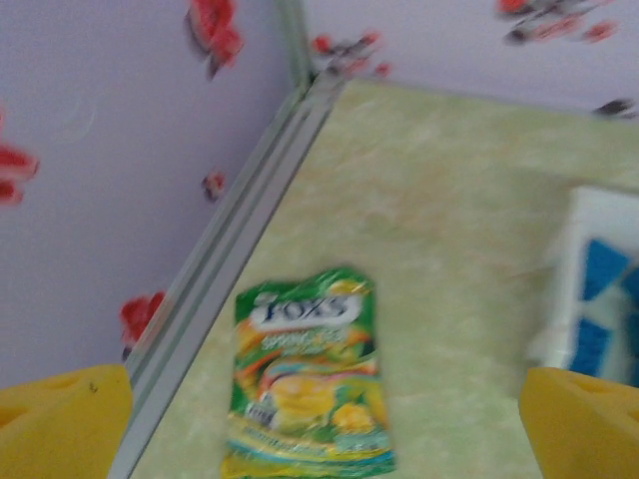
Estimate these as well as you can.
**Question:** Answer this for the image: pixel <179, 272> closer to the camera than pixel <68, 132>?
**Answer:** no

**Question:** Of pixel <40, 102> and pixel <418, 269>, which is a longer way from the camera?
**Answer:** pixel <418, 269>

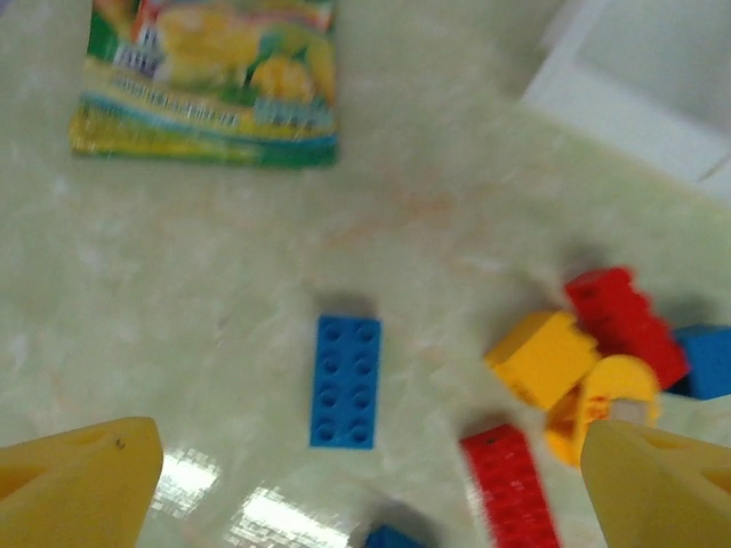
**Question:** Answer this for the image: pixel <248, 91> closer to the camera than pixel <674, 243>?
**Answer:** yes

**Question:** Of pixel <487, 54> and pixel <697, 150>, which is a longer way from the camera?
**Answer:** pixel <487, 54>

